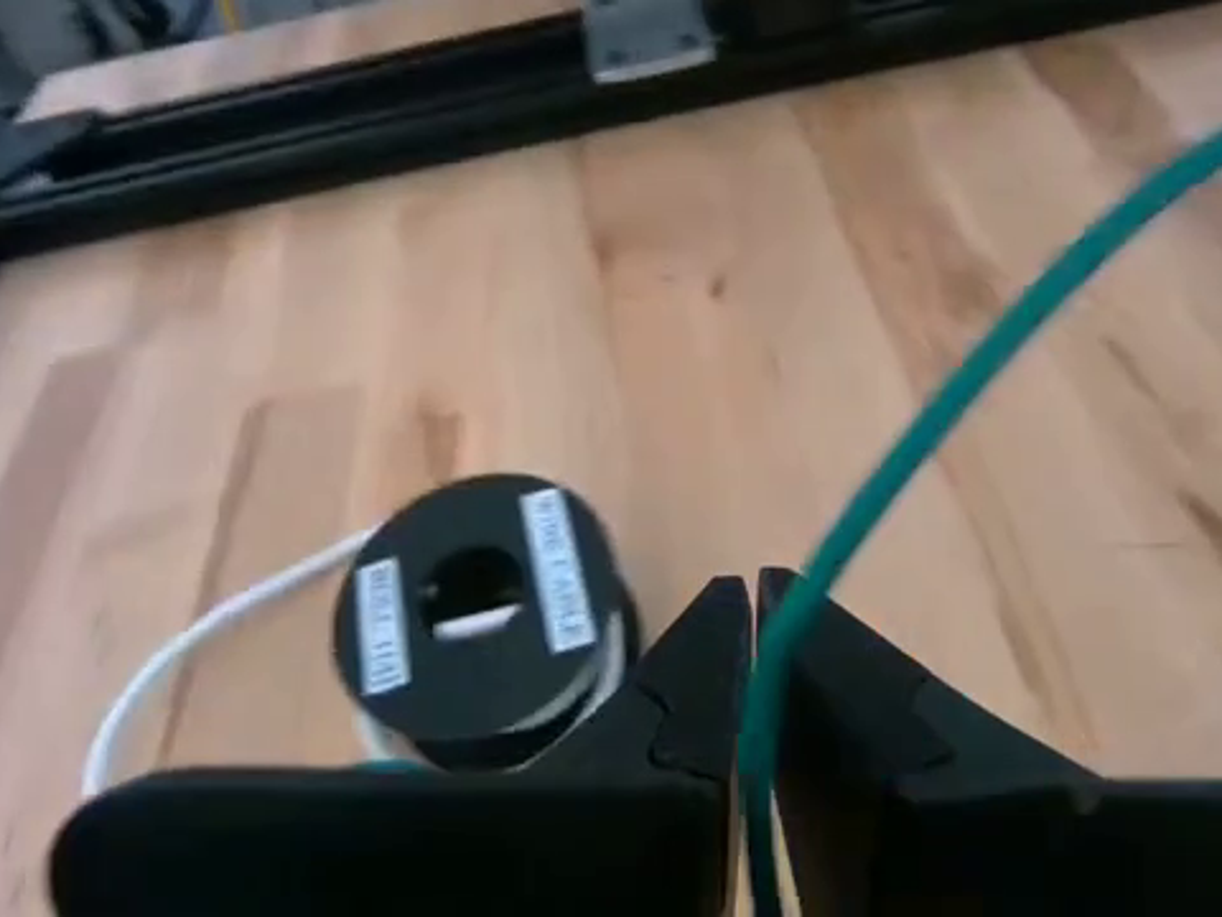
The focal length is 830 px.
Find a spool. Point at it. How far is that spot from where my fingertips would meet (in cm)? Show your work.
Where the fingertips would meet: at (760, 611), depth ≈ 11.0 cm
Spool: at (482, 620), depth ≈ 18.7 cm
Forward = object depth − fingertip depth = 18.7 − 11.0 = 7.7 cm
Right of the fingertips ≈ -5.6 cm
Down from the fingertips ≈ 1.6 cm
Distance = √(forward² + right² + down²) = √(7.7² + (-5.6)² + 1.6²) = 9.7 cm
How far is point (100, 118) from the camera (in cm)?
38.6
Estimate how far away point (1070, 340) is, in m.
0.25
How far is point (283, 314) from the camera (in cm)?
31.5
